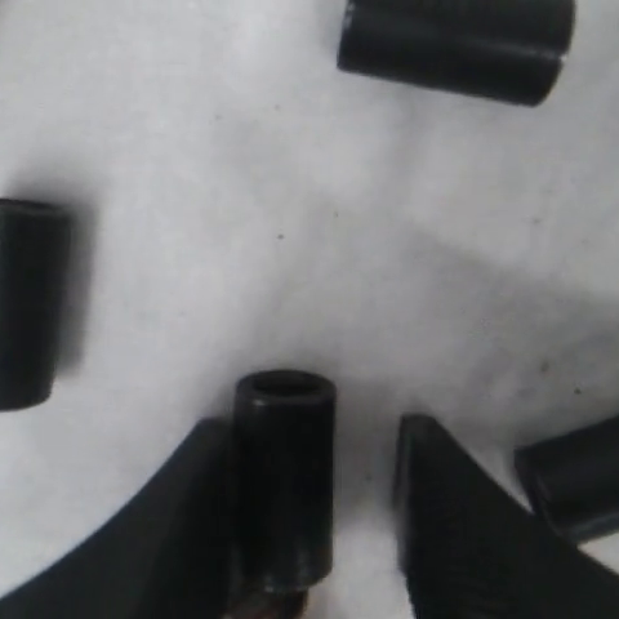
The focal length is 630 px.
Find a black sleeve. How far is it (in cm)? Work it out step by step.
Location: (284, 481)
Endpoints: (280, 592), (286, 370)
Span in the image = sqrt((286 - 280)**2 + (592 - 370)**2) = 222 px
Real span ~ 3.7 cm
Depth = focal length * real span / span in the image = 630 * 3.7 / 222 = 10.5 cm
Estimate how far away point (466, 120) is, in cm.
11.1
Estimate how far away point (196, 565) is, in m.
0.085
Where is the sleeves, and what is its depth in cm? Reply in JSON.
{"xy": [5, 302], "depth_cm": 10.0}
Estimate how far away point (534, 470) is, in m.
0.111
